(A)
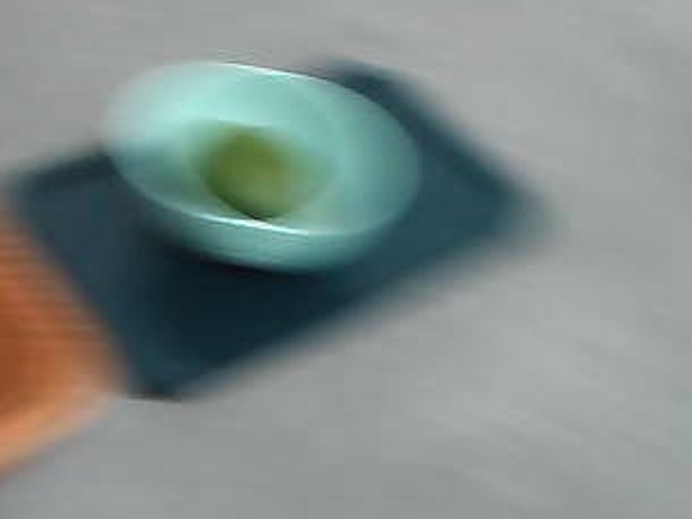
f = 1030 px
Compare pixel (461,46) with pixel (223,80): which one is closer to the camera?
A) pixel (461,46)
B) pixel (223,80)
B
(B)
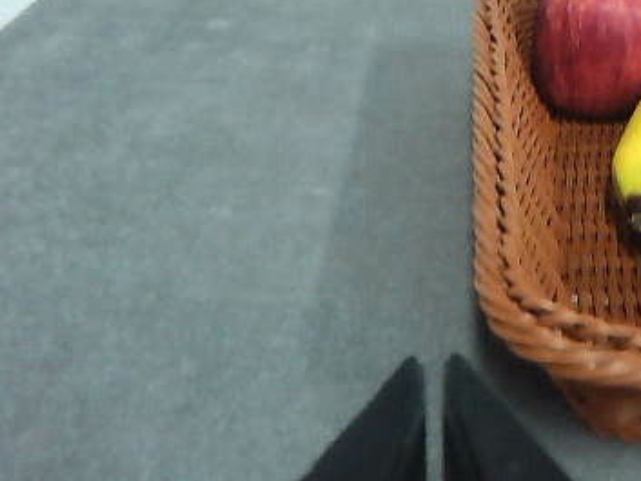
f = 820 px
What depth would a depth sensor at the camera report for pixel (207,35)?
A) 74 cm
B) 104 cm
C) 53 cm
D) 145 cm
C
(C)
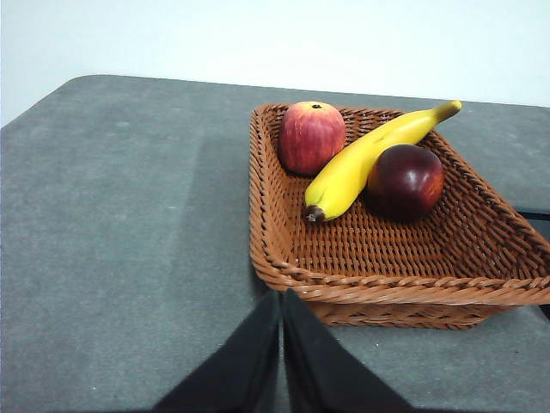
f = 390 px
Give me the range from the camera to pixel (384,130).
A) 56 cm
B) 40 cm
B
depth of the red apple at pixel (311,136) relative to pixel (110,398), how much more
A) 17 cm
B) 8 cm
A
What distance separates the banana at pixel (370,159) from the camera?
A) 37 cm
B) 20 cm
A
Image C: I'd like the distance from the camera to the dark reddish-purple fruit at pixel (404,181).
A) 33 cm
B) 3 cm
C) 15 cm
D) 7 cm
A
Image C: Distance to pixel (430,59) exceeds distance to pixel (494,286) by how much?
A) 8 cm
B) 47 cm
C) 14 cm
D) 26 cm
B
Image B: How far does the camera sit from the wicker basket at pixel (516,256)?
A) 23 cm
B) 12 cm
A
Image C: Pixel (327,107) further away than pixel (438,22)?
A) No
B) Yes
A
